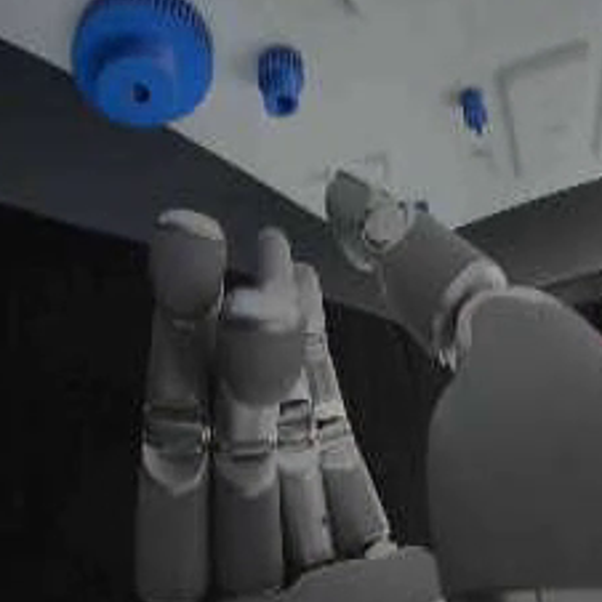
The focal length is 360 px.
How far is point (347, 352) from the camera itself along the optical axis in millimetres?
1138

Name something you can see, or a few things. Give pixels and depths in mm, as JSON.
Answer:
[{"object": "blue gear", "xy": [142, 51], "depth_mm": 124}]

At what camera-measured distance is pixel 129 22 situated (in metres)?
0.119

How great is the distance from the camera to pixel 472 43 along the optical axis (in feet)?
0.483

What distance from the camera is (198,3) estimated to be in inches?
5.12

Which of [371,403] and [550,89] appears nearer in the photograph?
[550,89]

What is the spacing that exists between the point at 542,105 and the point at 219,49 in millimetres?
177

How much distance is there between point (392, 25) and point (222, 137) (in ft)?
0.352

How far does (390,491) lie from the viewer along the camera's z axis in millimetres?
1173

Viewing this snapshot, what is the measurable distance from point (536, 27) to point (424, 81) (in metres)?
0.063

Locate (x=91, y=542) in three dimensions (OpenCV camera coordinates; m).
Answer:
(-0.314, 0.257, 0.435)

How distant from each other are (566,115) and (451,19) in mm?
106

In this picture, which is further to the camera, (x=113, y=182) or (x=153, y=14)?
(x=113, y=182)

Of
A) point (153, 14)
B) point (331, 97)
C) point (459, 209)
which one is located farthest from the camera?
point (459, 209)

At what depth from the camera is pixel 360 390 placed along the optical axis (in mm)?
1170

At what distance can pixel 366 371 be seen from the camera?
1234 mm

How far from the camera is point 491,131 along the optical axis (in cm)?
20.7

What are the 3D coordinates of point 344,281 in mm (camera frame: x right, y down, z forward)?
(58, -21, 476)
